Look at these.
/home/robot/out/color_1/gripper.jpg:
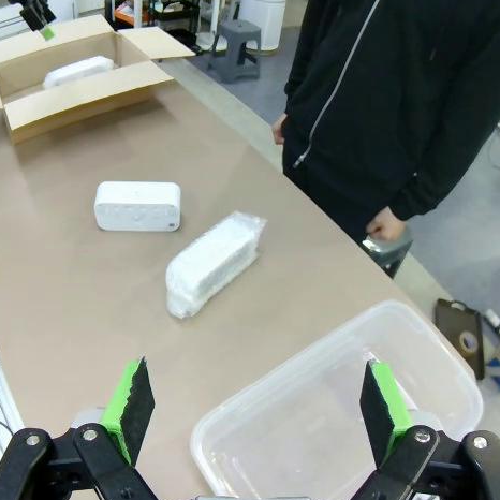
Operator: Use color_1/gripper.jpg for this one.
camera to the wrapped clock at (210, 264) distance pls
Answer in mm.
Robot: about 512 millimetres
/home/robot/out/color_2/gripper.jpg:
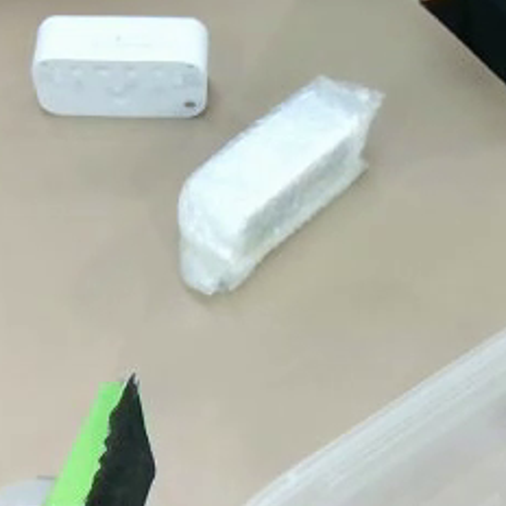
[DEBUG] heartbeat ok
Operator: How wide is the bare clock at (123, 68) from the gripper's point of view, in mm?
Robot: about 80 millimetres
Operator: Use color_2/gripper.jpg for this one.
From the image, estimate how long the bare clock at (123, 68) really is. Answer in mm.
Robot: about 136 millimetres
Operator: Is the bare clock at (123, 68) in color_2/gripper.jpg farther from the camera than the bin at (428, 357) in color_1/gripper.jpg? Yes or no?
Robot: yes
